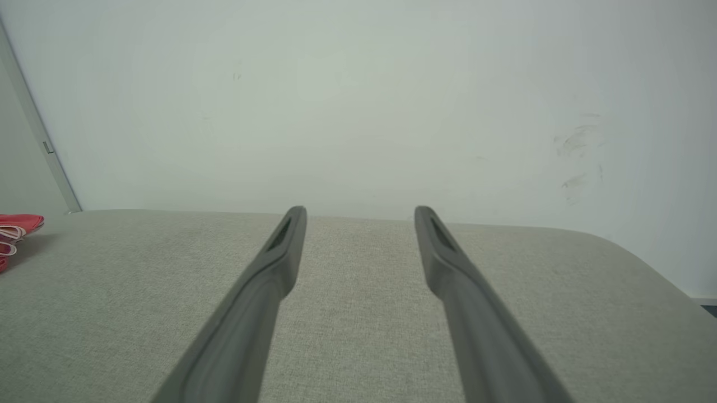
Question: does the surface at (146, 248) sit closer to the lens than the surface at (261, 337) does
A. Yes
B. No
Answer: B

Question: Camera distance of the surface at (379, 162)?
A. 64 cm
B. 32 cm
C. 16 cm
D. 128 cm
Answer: A

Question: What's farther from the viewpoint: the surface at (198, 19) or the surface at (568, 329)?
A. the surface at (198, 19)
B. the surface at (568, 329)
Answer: A

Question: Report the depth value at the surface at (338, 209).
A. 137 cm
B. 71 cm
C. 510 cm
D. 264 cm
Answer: B

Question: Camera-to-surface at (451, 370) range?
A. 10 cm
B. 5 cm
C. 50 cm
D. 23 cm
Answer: D

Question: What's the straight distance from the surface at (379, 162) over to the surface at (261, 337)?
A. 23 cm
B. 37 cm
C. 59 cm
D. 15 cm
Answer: C

